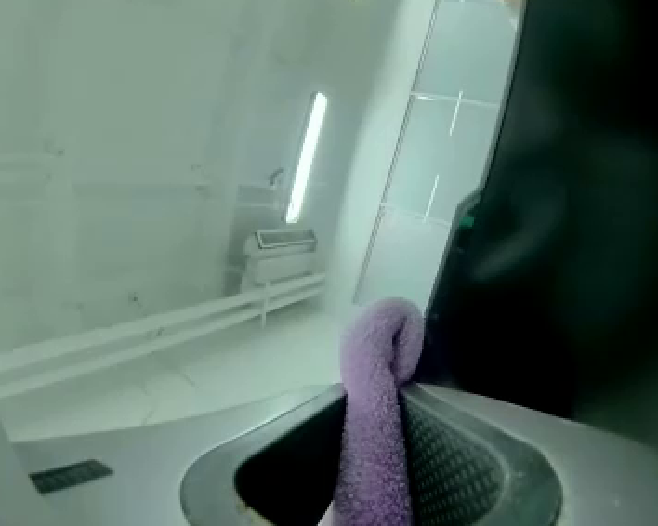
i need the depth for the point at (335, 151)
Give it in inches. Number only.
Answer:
122.1
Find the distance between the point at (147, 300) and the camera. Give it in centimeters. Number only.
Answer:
240.4
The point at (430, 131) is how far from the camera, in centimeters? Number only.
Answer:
247.8
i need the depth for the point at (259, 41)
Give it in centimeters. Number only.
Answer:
232.2
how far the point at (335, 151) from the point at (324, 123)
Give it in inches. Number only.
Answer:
15.4
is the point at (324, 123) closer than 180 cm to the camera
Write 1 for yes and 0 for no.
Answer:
0
